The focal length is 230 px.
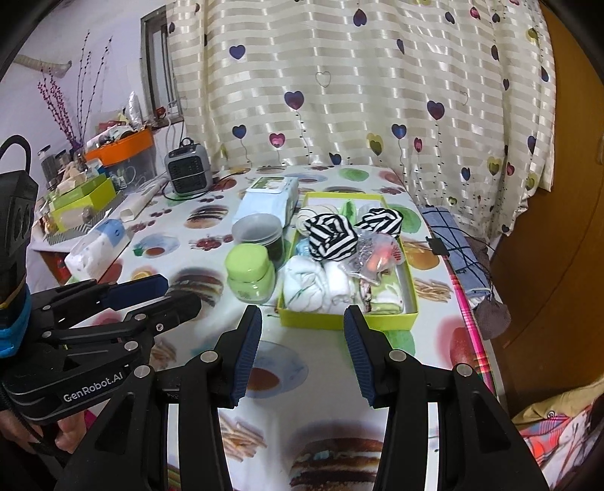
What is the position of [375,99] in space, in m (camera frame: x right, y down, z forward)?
(0.223, -0.456, 0.551)

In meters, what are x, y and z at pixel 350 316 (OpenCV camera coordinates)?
(0.025, 0.031, 0.110)

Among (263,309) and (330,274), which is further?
(263,309)

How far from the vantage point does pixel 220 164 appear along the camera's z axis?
738 mm

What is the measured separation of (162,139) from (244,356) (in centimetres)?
95.7

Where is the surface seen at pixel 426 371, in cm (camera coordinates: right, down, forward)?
(4.7, 4.5, 7.0)

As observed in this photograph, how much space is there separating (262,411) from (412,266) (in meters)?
0.28

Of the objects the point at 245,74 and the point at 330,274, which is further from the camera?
the point at 245,74

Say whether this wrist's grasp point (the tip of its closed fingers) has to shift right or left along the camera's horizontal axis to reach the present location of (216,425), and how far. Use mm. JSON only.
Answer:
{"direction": "left", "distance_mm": 25}

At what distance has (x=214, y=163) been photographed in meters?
0.73

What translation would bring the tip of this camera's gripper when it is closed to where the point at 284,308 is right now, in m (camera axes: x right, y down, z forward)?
(-0.018, 0.023, 0.118)

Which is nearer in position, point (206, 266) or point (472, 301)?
point (206, 266)

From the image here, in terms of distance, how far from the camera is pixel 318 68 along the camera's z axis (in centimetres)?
50.3

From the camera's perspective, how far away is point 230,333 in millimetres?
94

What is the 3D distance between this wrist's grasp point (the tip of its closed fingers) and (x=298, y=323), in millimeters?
123

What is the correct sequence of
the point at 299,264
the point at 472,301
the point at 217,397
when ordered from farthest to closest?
the point at 472,301, the point at 299,264, the point at 217,397

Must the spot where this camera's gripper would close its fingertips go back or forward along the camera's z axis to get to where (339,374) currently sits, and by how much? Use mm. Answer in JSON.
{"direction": "forward", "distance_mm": 76}

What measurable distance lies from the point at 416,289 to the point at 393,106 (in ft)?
1.80

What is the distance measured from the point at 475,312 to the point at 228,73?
103.8 cm

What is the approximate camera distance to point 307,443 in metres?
0.15

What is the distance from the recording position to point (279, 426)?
0.17 metres

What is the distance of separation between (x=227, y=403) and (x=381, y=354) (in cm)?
5.9

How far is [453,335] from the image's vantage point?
0.22 meters

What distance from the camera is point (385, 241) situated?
25.7 cm

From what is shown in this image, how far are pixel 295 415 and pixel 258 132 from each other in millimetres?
720

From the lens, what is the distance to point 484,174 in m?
0.61

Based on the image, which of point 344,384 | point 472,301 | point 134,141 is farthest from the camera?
point 134,141
